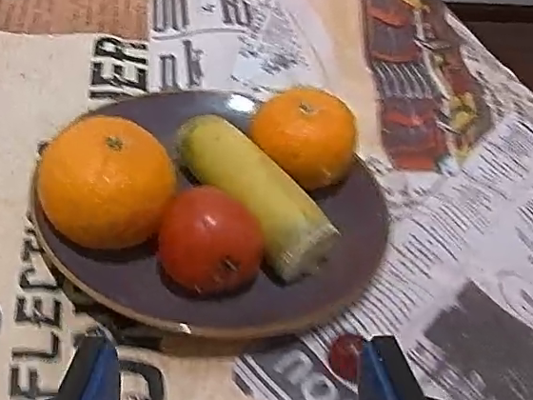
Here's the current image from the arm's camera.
Based on the image, is the large orange @ (106,183) less than 90 millimetres across?

yes

Is the measured width of the red tomato @ (211,238) above 30 millimetres?

yes

Horizontal position check: is the smaller orange @ (301,127) right or left of the dark round plate @ (127,281) in the image?

right

Which way across the photo must the smaller orange @ (301,127) be dragged so that it reaches the red tomato @ (211,238)? Answer right or left.

left

which way does the large orange @ (106,183) move in the image to get to the dark round plate @ (127,281), up or down?

down

To get to the large orange @ (106,183) in this view, which way must the red tomato @ (211,238) slide, left or right?

left

Down or up in the picture: which way must the dark round plate @ (127,281) go to end up at the smaller orange @ (301,127)?

up

which way does the smaller orange @ (301,127) move in the image to get to the red tomato @ (211,238), up or down?

down

